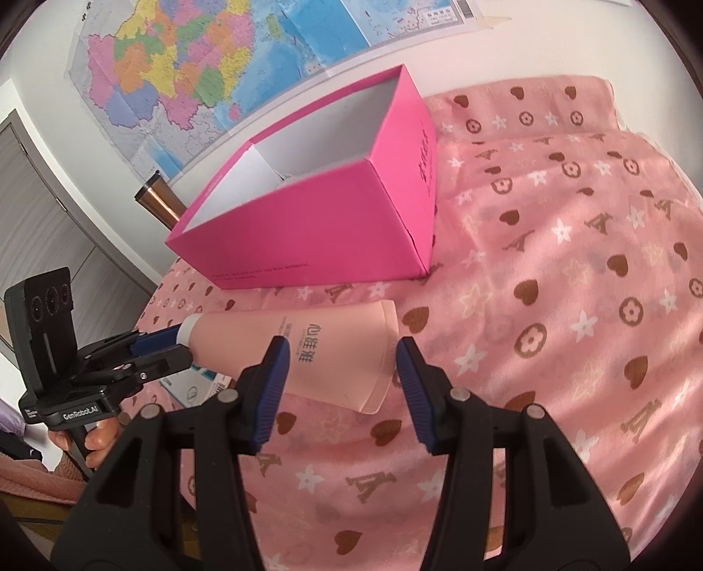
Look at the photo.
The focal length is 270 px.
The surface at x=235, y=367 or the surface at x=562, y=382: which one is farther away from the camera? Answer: Looking at the surface at x=235, y=367 and the surface at x=562, y=382, the one further back is the surface at x=235, y=367.
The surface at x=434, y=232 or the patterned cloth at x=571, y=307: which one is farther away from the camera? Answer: Looking at the surface at x=434, y=232 and the patterned cloth at x=571, y=307, the one further back is the surface at x=434, y=232.
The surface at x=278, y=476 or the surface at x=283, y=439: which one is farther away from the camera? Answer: Looking at the surface at x=278, y=476 and the surface at x=283, y=439, the one further back is the surface at x=283, y=439.
